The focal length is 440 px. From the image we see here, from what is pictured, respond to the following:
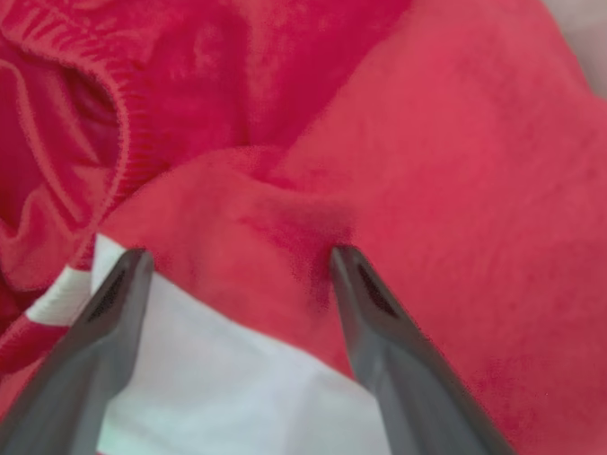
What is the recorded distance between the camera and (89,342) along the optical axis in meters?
0.071

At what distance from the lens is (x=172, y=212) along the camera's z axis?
10.3cm

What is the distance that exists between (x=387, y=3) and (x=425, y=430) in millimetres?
100

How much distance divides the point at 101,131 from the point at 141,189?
2.3cm

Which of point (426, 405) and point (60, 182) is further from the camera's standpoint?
point (60, 182)

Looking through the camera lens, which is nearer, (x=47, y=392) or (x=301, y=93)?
(x=47, y=392)

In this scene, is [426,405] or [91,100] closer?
[426,405]

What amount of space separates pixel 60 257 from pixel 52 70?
5.2 centimetres

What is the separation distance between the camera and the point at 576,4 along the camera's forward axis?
0.389ft

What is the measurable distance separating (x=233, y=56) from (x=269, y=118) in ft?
0.063

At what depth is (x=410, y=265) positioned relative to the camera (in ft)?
0.364

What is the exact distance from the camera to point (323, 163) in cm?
10.6

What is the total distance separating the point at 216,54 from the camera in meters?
0.116

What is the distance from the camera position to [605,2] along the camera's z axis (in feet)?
0.374

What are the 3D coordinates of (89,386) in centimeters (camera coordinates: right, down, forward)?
(-3.5, 2.6, 6.7)

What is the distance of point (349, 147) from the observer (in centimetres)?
10.6

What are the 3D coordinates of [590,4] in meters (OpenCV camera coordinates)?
(0.070, -0.055, 0.117)

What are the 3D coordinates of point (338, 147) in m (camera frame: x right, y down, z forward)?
(0.008, -0.019, 0.106)

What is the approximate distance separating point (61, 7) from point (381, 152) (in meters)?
0.088

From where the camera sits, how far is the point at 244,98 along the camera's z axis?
117mm

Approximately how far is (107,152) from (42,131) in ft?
0.058
